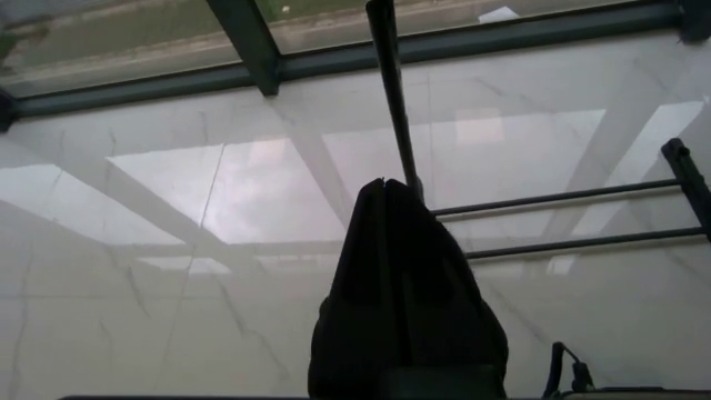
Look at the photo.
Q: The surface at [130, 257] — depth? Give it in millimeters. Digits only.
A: 1204
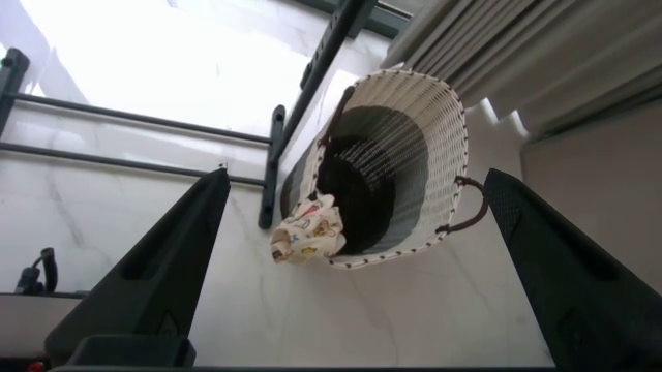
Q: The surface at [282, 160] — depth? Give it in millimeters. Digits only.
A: 1085
